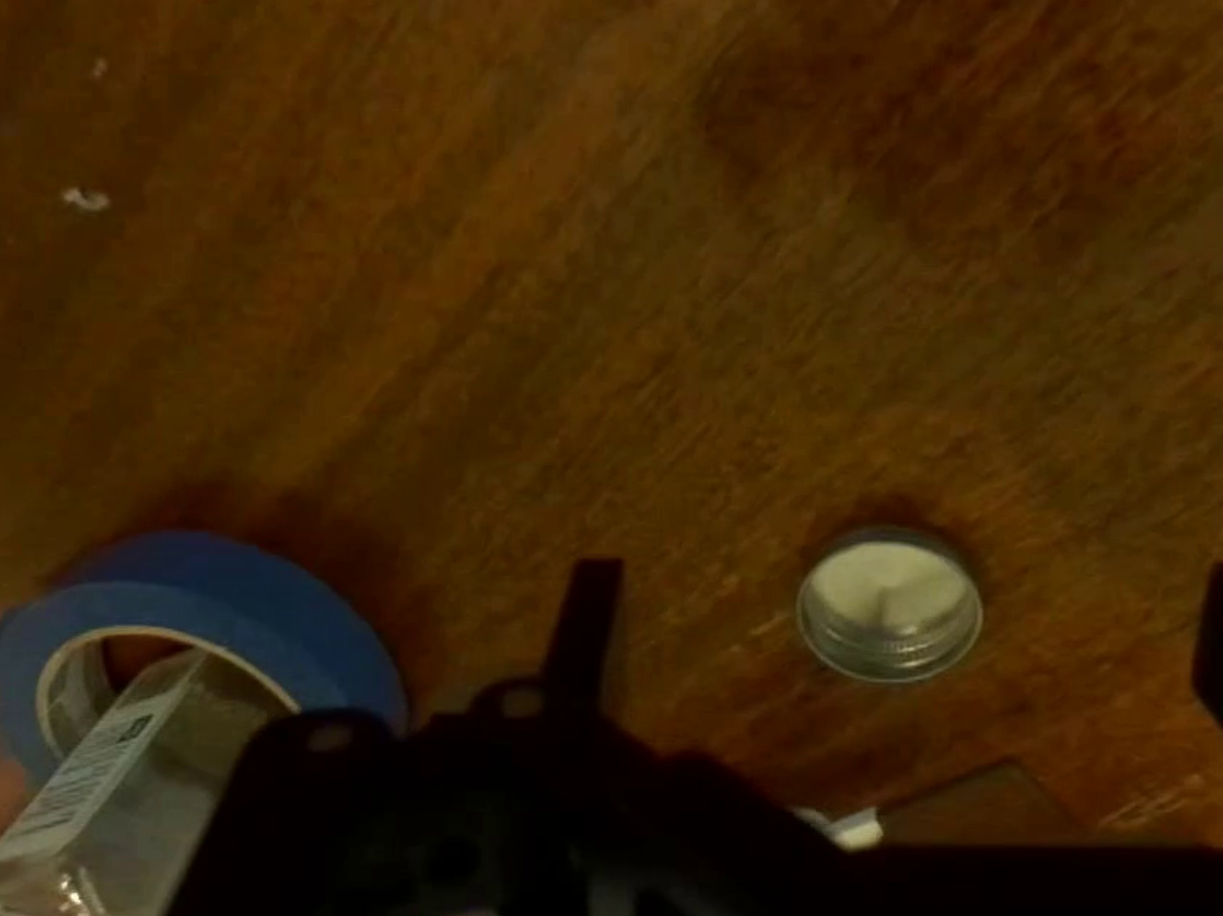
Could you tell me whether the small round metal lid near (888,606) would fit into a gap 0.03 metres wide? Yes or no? no
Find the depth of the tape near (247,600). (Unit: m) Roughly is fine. 0.27 metres
